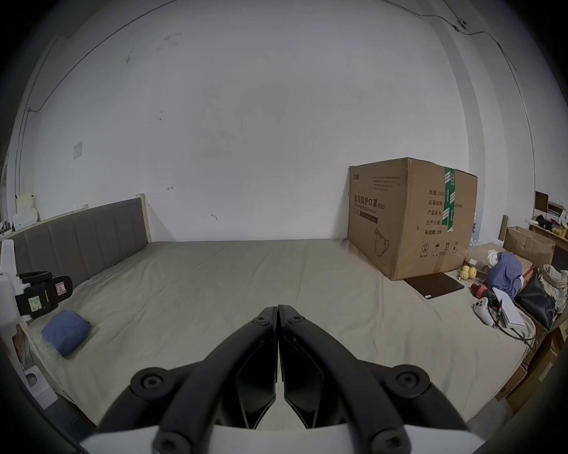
I want to know how far the point at (298, 347) is from the camera. I'd say 71 millimeters.
How much distance separates the camera from the point at (367, 212)? Close to 913 millimeters.
What depth would a depth sensor at the camera report for the point at (240, 162)? Its depth is about 1102 millimeters.
distance from camera to the point at (379, 132)? That's 1056 millimeters.
Give me the range from the camera to the point at (254, 331). The point at (254, 331) sits about 75 millimeters away.
